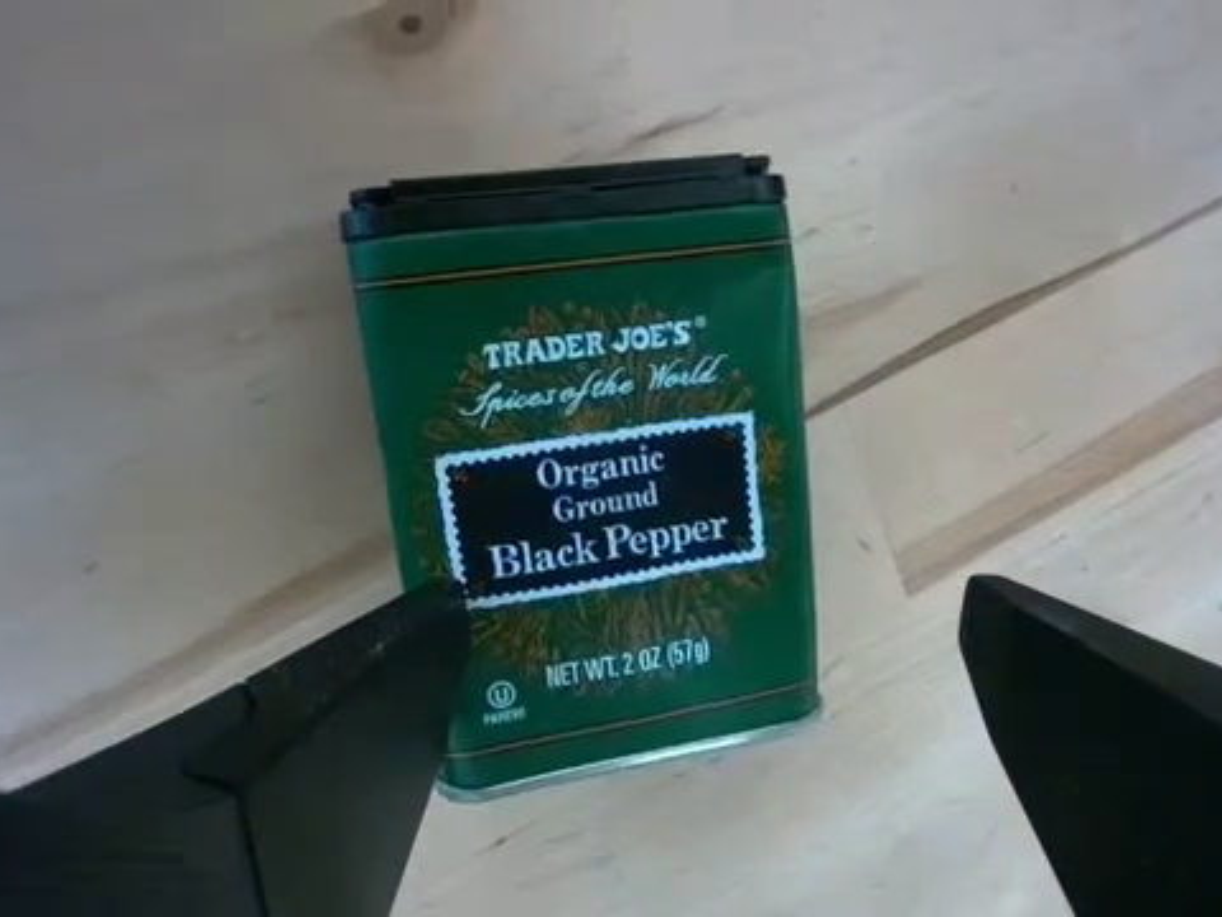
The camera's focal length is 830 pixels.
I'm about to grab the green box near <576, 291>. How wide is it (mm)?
~54 millimetres
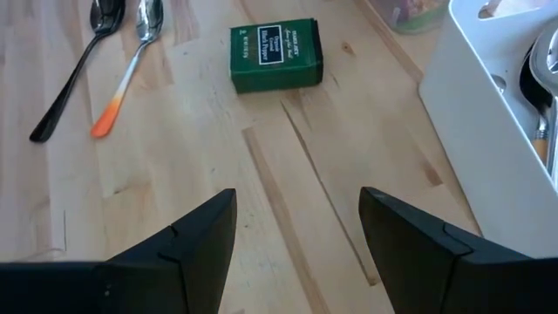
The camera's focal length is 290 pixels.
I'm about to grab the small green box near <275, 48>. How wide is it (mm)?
~78 millimetres
